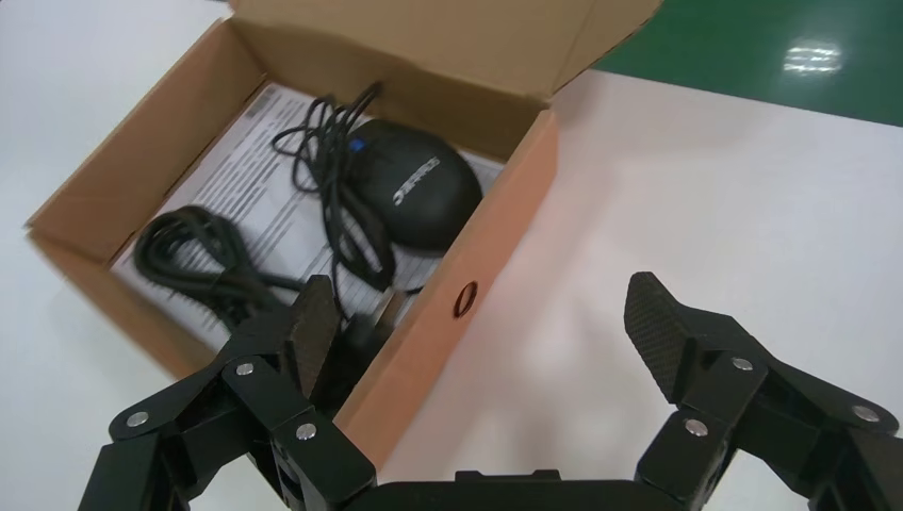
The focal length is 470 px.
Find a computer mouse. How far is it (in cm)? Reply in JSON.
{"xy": [415, 183], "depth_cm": 22.1}
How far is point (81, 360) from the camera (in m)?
0.297
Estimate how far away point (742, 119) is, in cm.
23.8
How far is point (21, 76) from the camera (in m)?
0.465
